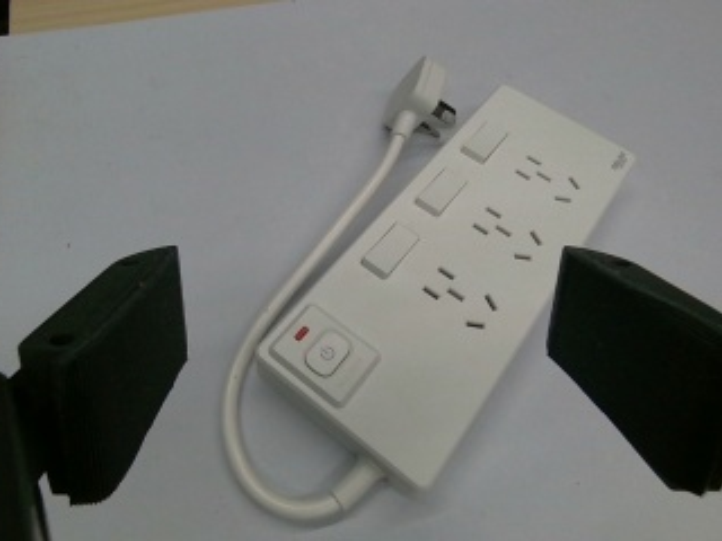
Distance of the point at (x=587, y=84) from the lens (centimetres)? Maybe 33.2 centimetres.
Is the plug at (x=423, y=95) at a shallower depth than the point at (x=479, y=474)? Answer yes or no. no
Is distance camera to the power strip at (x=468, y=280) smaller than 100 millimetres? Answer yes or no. no
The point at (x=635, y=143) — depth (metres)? The point at (x=635, y=143) sits about 0.311 metres away.
